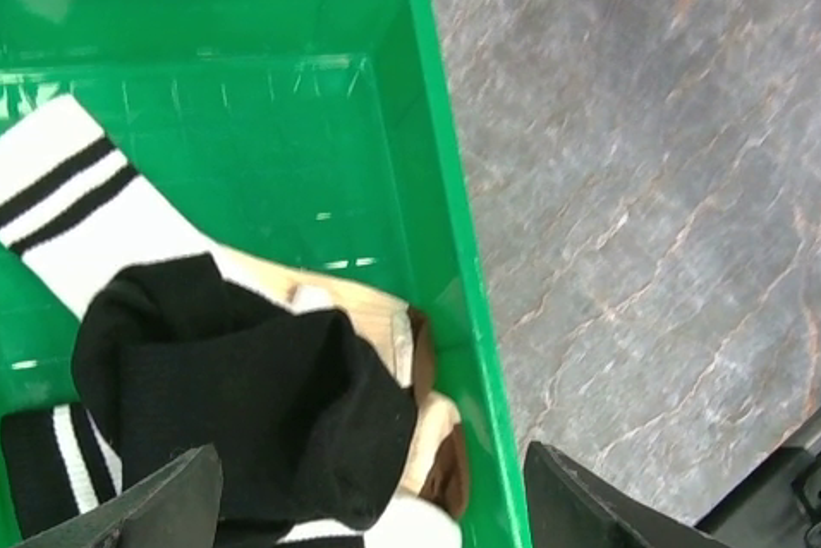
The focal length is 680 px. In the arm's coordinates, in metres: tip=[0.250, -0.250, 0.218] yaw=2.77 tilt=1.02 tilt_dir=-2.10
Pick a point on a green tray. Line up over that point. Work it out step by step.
Green tray: at (275, 98)
Spot straight below the gripper: (295, 460)
Gap right in the picture ≈ -0.006 m
Gap up in the picture ≈ 0.192 m
Picture right, in the arm's axes = (cos(yaw), sin(yaw)) = (cos(2.77), sin(2.77)) = (-0.932, 0.363)
Picture up, in the arm's axes = (-sin(yaw), cos(yaw)) = (-0.363, -0.932)
Move = gap right × picture right + gap up × picture up = -0.006 × (-0.932, 0.363) + 0.192 × (-0.363, -0.932) = (-0.064, -0.181) m
New position = tip + move = (0.250, -0.250) + (-0.064, -0.181) = (0.186, -0.431) m
Distance to move = √((-0.064)² + (-0.181)²) = 0.192 m
Lined up to begin with (within 0.02 m)? 0.192 ≥ 0.02, so no
